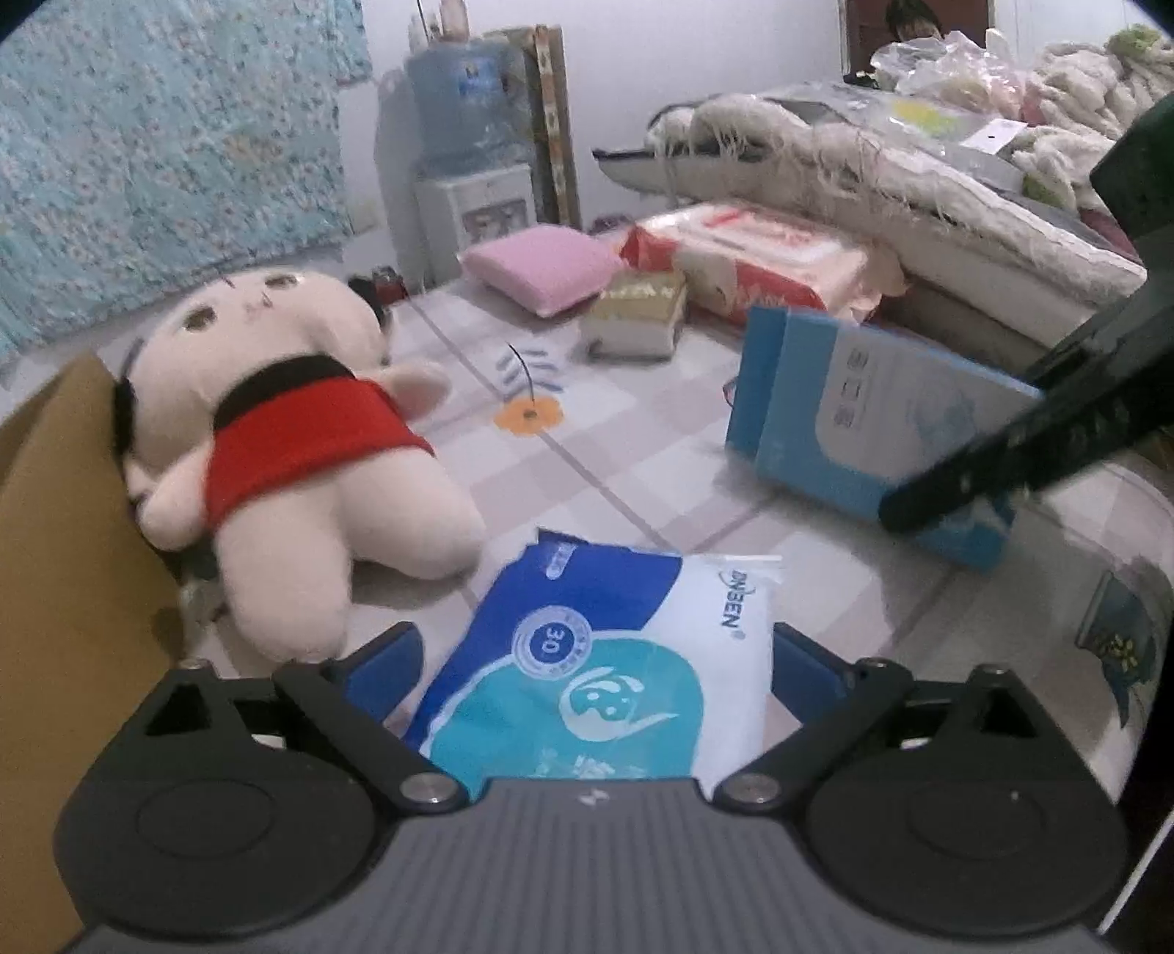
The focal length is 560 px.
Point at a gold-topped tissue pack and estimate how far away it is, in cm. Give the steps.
Pixel: (638, 312)
Edges: (583, 314), (683, 317)
Apparent span = sqrt((683 - 583)^2 + (317 - 314)^2) = 100 px
Physical span ≈ 5.8 cm
Distance = focal length * physical span / apparent span = 560 * 5.8 / 100 = 32.5 cm
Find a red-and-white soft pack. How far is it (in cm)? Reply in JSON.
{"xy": [755, 263], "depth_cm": 30.7}
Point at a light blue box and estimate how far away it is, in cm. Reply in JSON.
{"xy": [844, 410], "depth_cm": 18.0}
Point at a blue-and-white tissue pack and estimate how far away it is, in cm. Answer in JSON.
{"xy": [588, 661], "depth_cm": 12.6}
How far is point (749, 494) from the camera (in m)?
0.225
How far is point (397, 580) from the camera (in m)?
0.205
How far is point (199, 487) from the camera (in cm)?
18.3
